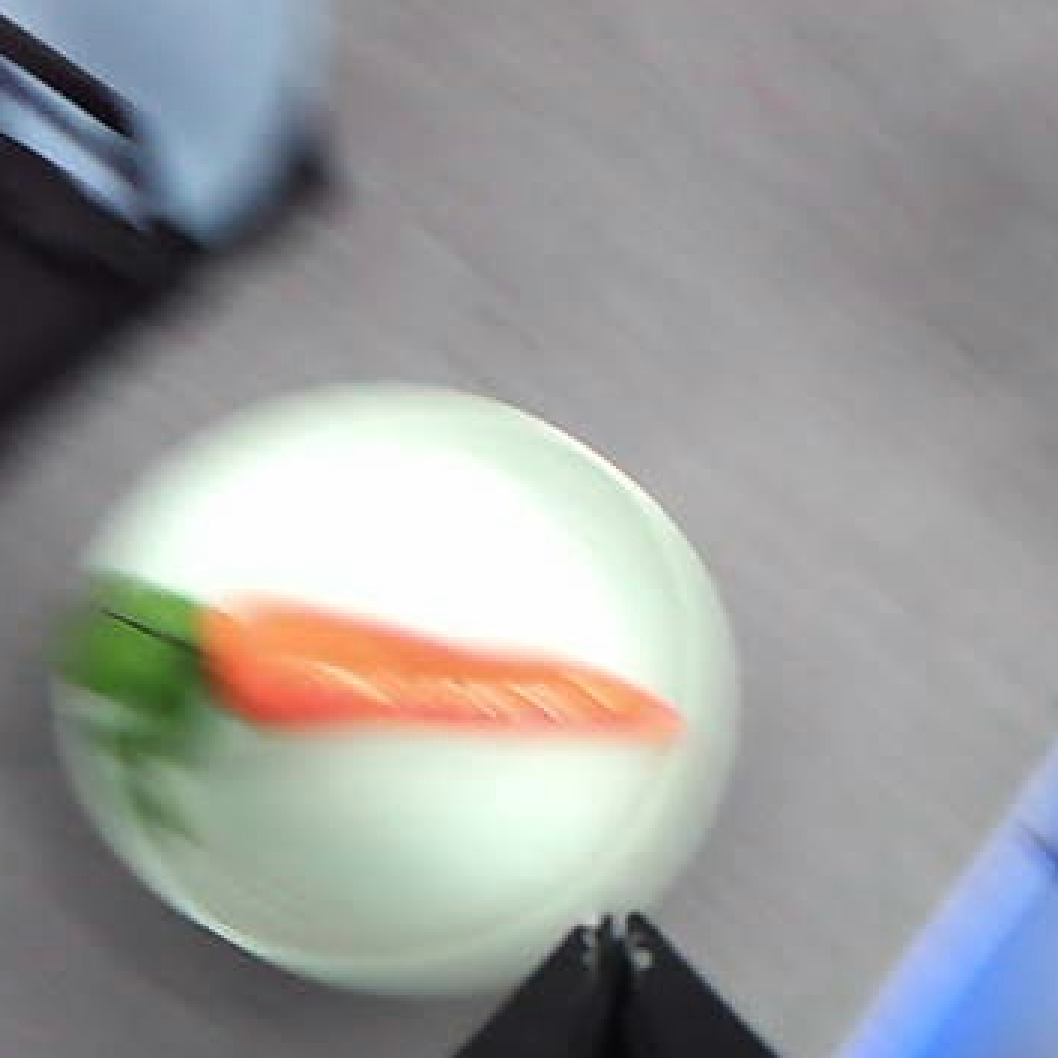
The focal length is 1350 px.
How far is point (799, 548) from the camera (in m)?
0.475
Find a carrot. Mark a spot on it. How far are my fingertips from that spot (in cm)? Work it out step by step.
Where the fingertips would meet: pixel (613, 960), depth ≈ 13.3 cm
Carrot: pixel (297, 667), depth ≈ 41.7 cm
Forward = object depth - fingertip depth = 41.7 - 13.3 = 28.4 cm
Right of the fingertips ≈ -9.7 cm
Down from the fingertips ≈ -3.3 cm
Total distance = √(forward² + right² + down²) = √(28.4² + (-9.7)² + (-3.3)²) = 30.2 cm
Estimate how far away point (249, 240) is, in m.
0.521
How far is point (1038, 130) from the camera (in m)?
0.562
